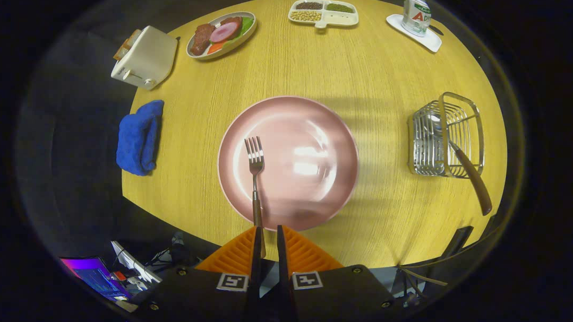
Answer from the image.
<question>Camera-to-blue cloth located at (139, 137) range? Answer in cm.</question>
<answer>Around 26.5 cm</answer>
<question>how much deeper in the frame is the point at (187, 94) than the round wooden table located at (297, 63)
Answer in cm.</question>
<answer>Around 5.5 cm</answer>
<question>How far are the pink plate located at (318, 137) and the round wooden table located at (297, 63) from each other? Answer in cm.</question>
<answer>Around 16.3 cm</answer>
<question>In this picture, how far from the camera is the pink plate located at (318, 137)? Answer in cm.</question>
<answer>Around 24.0 cm</answer>
<question>Is the point at (364, 210) less than 31 cm out from the lens? (yes/no)</question>
<answer>Yes</answer>
<question>Say which is nearer to the lens: the point at (215, 55) or the point at (352, 244).</question>
<answer>The point at (352, 244)</answer>
<question>From the camera, how far is the fork located at (255, 168)? Answer in cm.</question>
<answer>Around 25.7 cm</answer>
<question>From the camera, how far is the point at (321, 33)? Answer in cm.</question>
<answer>Around 24.5 cm</answer>
